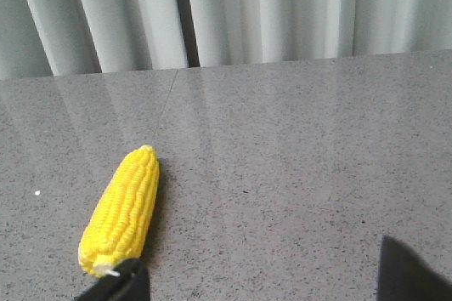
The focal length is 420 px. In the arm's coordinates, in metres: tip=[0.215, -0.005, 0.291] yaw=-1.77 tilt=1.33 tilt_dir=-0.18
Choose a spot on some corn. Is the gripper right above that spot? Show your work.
Corn: pixel (114, 235)
Where the gripper would land: below the image
Error right in the image ≈ -0.134 m
Error up in the image ≈ 0.172 m
Image right, in the arm's axes = (cos(yaw), sin(yaw)) = (cos(-1.77), sin(-1.77)) = (-0.198, -0.980)
Image up, in the arm's axes = (-sin(yaw), cos(yaw)) = (0.980, -0.198)
Move = error right * image right + error up * image up = -0.134 * (-0.198, -0.980) + 0.172 * (0.980, -0.198) = (0.195, 0.097) m
Target = tip + move = (0.215, -0.005) + (0.195, 0.097) = (0.410, 0.092) m
Length of the move = sqrt(0.195^2 + 0.097^2) = 0.218 m
Lined up (within 0.02 m)? 0.218 >= 0.02, so no
